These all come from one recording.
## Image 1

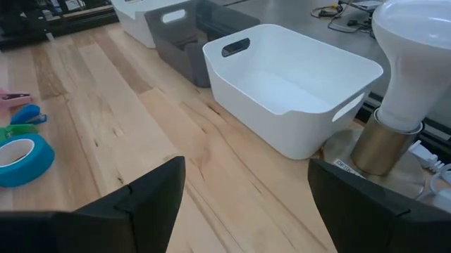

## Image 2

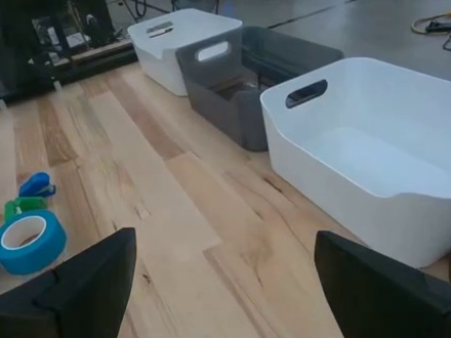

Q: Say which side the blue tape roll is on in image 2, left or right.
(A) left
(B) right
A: A
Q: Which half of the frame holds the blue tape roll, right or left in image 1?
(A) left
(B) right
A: A
